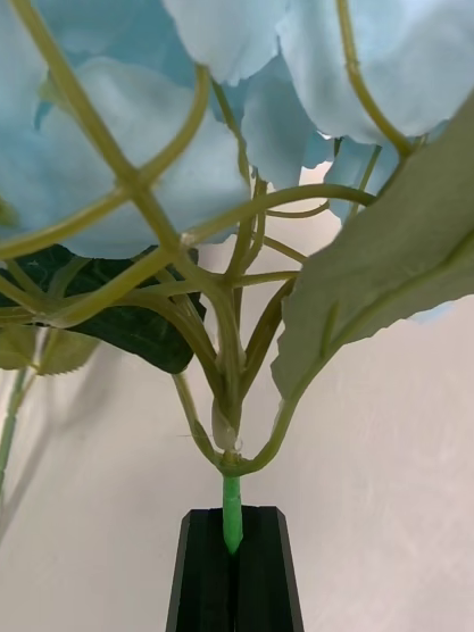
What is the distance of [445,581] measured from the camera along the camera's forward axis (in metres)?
0.20

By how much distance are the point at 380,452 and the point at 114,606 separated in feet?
0.49

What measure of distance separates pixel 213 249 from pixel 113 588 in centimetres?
17.8

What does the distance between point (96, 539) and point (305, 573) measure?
0.10 metres

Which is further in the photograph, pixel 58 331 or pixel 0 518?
pixel 0 518

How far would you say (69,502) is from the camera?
0.760ft

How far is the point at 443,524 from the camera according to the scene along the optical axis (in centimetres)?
20.2

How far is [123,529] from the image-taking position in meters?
0.23

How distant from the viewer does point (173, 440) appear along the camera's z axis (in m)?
0.23

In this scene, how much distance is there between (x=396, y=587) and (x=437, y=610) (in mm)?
18

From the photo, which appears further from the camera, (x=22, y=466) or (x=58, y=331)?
(x=22, y=466)

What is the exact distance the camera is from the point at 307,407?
0.22m

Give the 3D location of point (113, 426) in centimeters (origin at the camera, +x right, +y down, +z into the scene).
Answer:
(-6.5, 5.8, 23.5)

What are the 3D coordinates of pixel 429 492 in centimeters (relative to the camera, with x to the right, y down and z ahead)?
(8.7, 8.0, 20.6)

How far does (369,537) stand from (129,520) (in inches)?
4.56

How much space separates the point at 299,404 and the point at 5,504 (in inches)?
6.51

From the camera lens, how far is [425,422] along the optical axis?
211 mm

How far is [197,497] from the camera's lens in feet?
0.73

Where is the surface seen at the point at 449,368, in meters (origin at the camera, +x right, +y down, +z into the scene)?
(0.100, 0.025, 0.214)

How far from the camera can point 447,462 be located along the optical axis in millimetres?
207

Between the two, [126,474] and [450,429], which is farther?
[126,474]
